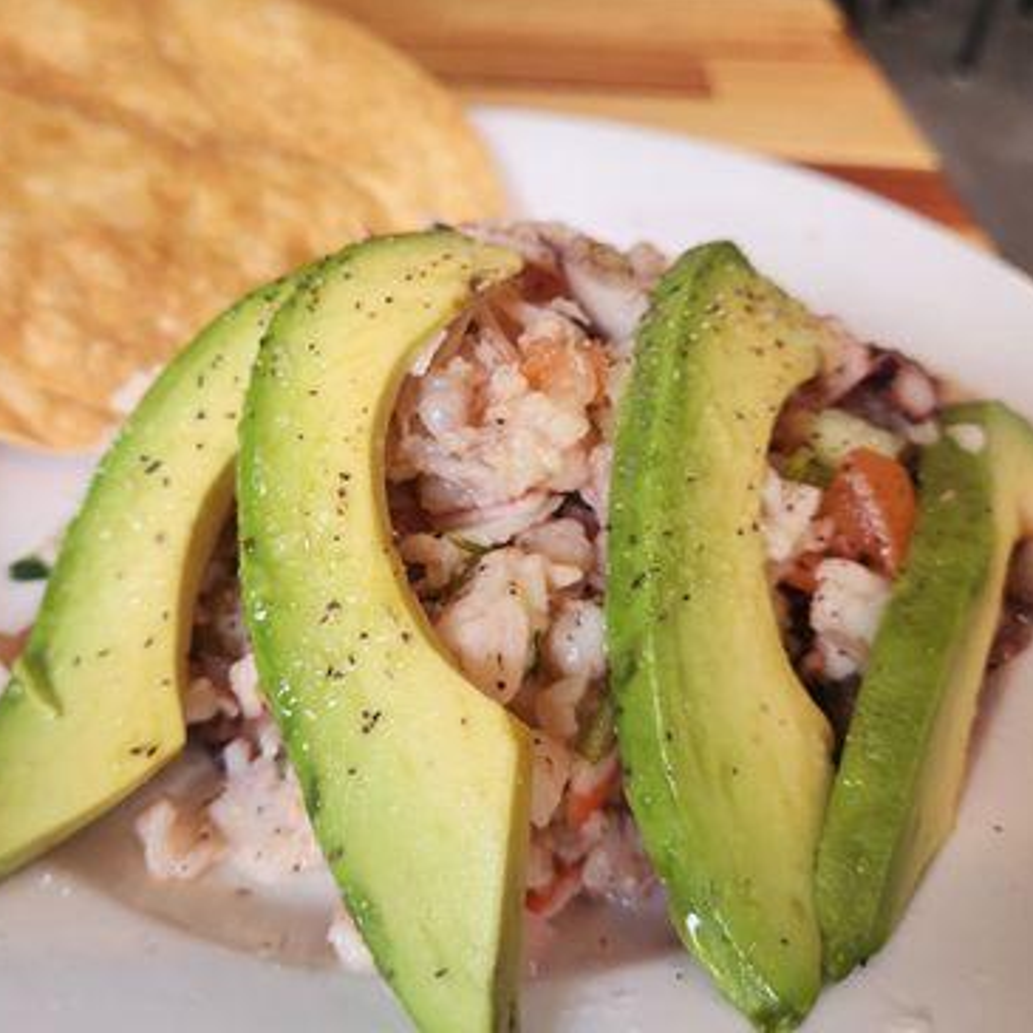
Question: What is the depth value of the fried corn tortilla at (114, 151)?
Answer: 15.9in

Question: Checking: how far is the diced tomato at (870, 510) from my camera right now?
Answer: 12.5in

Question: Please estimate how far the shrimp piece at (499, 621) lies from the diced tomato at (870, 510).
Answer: 2.4in

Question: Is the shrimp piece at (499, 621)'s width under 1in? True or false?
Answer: true

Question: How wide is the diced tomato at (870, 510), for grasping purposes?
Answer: 0.5in

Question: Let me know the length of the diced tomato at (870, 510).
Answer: 0.7in

